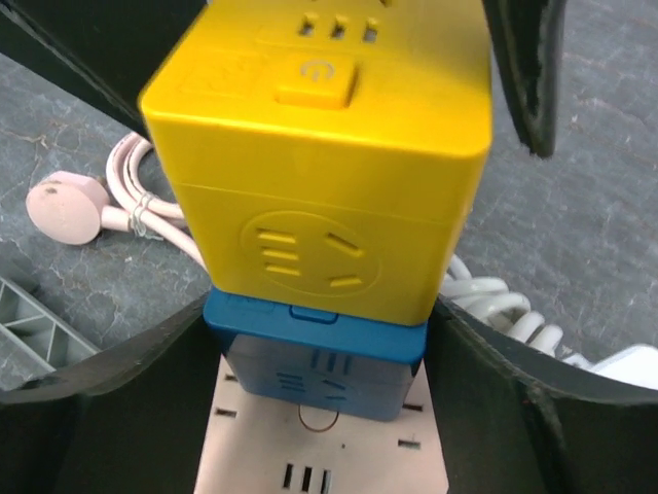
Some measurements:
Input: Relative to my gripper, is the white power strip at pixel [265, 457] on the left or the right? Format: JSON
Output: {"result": "left"}
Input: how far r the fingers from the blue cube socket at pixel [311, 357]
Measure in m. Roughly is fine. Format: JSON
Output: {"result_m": 0.03}
